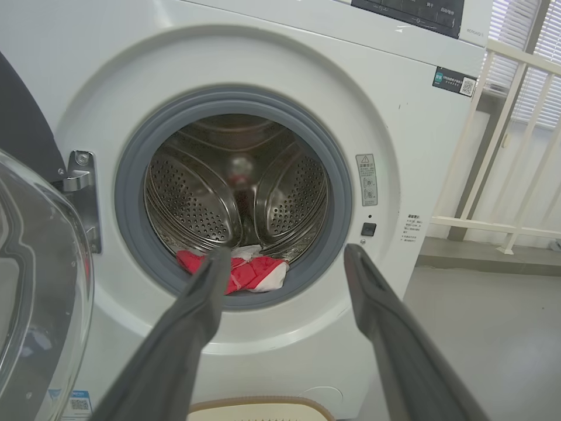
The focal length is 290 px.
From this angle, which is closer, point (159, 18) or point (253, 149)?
point (159, 18)

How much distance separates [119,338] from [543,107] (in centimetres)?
207.5

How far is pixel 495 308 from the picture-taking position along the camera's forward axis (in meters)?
1.16

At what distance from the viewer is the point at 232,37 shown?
1.135 ft

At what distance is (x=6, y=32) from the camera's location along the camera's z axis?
0.30m

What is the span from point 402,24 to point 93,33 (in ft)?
1.18

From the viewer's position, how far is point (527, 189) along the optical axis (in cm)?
155.6

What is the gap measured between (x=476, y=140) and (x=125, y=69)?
185.5cm

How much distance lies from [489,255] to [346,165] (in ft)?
5.42

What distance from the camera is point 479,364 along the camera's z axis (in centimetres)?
83.6

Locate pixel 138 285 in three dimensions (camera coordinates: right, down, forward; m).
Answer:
(-0.216, 0.115, 0.436)

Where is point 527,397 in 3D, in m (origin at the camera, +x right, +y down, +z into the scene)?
(0.715, 0.542, 0.726)

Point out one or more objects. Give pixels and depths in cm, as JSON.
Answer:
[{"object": "white railing", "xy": [536, 145], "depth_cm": 150.8}, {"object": "clothes", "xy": [249, 275], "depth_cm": 50.1}]

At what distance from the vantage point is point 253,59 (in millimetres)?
358

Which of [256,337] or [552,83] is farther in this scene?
[552,83]

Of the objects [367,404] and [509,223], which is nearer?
[367,404]

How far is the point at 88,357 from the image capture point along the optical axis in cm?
44.1

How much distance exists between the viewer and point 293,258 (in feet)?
1.69
